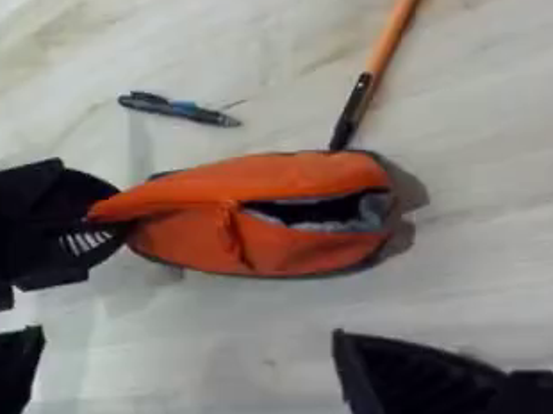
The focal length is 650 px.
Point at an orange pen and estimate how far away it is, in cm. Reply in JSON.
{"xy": [380, 54], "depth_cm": 44.0}
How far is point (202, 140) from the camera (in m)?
0.545
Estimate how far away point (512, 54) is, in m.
0.393
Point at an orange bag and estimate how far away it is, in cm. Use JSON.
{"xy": [263, 215], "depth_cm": 39.2}
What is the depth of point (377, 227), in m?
0.390
